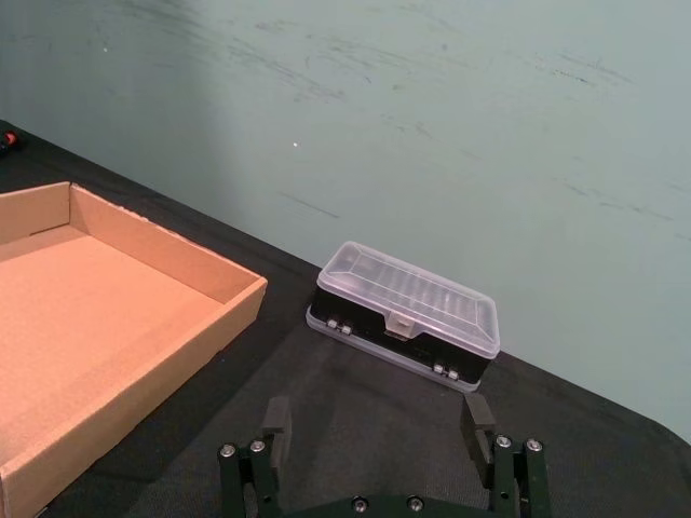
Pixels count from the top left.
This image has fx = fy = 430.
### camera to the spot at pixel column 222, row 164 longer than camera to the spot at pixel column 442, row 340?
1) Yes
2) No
1

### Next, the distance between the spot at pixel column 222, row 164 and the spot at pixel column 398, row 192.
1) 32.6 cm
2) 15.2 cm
1

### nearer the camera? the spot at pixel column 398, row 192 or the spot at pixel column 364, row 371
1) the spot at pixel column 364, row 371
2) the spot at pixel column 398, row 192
1

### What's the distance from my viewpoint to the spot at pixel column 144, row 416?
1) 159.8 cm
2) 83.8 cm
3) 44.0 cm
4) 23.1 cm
4

